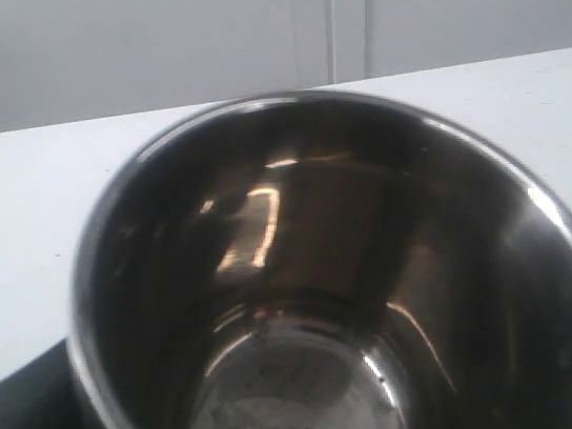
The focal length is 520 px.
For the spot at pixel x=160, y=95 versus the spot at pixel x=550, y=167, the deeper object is the spot at pixel x=160, y=95.
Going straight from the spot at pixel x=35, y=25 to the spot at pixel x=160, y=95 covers 20 centimeters.
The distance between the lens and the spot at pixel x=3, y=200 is 35 centimeters.
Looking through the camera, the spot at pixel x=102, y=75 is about 79 centimeters away.
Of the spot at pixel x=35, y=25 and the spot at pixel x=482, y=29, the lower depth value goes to the spot at pixel x=35, y=25.
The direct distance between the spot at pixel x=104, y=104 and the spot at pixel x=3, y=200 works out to 51 centimeters.
